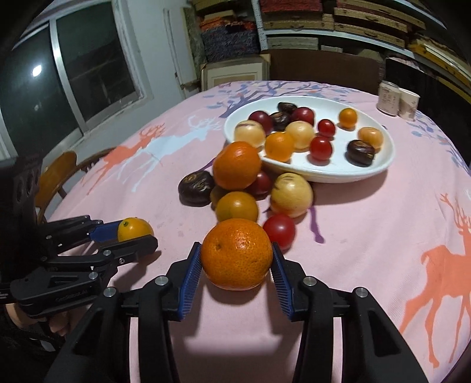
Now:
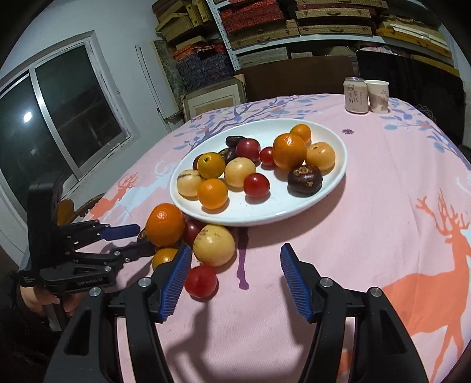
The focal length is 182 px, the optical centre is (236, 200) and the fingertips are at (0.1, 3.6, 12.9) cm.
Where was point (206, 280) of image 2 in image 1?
[291, 229]
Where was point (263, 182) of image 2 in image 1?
[329, 146]
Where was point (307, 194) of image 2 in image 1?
[363, 166]
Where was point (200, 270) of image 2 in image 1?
[281, 218]
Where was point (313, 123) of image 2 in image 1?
[358, 110]
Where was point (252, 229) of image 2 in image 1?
[318, 187]
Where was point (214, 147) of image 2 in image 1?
[262, 109]
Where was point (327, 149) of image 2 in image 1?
[377, 133]
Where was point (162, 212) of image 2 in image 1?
[240, 150]
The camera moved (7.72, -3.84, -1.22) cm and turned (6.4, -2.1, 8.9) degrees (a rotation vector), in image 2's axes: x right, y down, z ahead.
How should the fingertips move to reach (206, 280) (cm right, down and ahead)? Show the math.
Same point in image 1: (291, 229)
Lens distortion: small
Corrected for the turn = (291, 229) rotated by (-6.4, 2.1, -8.9) degrees = (305, 241)
Parallax in x = 305 − 206 = 99 px
Pixels from centre = 305 − 236 = 69 px
Depth = (focal length × move right − pixels from centre × move ahead) / parallax = (182 × 7.72 − 69 × (-1.22)) / 99 = (1405.04 − (-84.18)) / 99 = 1489.22 / 99 = 15.0 cm
Right of the camera ≈ -2.7 cm
Down from the camera ≈ 7.2 cm
Offset = (right, down, depth) − fingertips = (-2.7, 7.2, 15.0) − (0.1, 3.6, 12.9) = (-2.8, 3.6, 2.1) cm
Between the fingers? no
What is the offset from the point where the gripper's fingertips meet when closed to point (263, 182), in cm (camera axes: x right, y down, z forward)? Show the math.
Same point in image 1: (329, 146)
Lens distortion: too large to triangulate
Depth by eye ≈ 20.0 cm
Right of the camera = (x − centre x) × depth / focal length = (263 − 236) × 20.0 / 182 = 3.0 cm
Down from the camera = (y − centre y) × depth / focal length = (182 − 200) × 20.0 / 182 = -2.0 cm
Offset = (right, down, depth) − fingertips = (3.0, -2.0, 20.0) − (0.1, 3.6, 12.9) = (2.9, -5.6, 7.1) cm
Between the fingers? no
